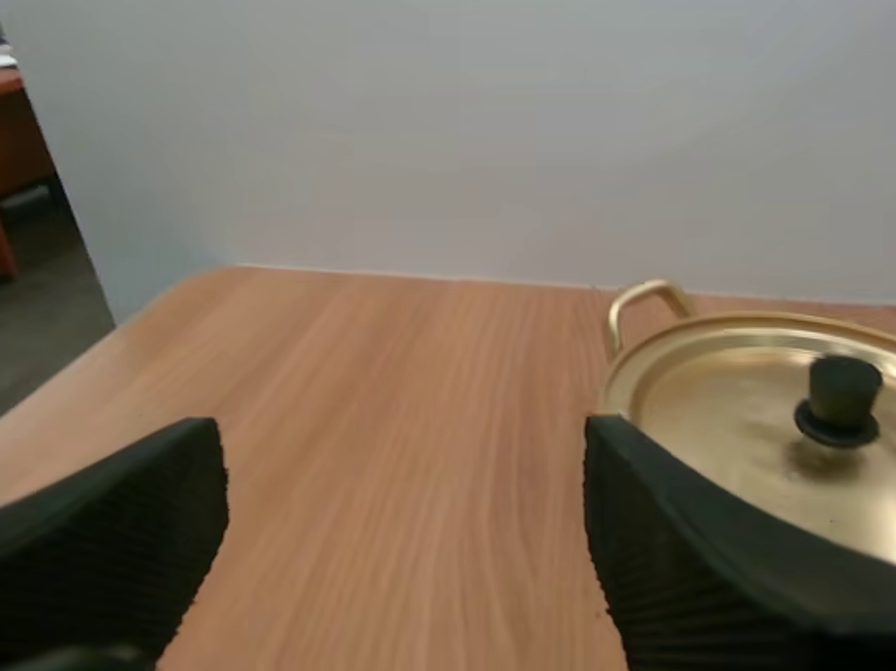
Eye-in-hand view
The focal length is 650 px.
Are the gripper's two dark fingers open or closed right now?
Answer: Open, spread wide apart
Please, the length of the black knob at (840, 399)? Report lengths in cm.
Answer: approximately 3.2 cm
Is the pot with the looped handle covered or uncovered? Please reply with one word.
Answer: Covered
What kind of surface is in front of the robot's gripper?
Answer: A brown wood-grain tabletop
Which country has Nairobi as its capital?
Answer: Kenya
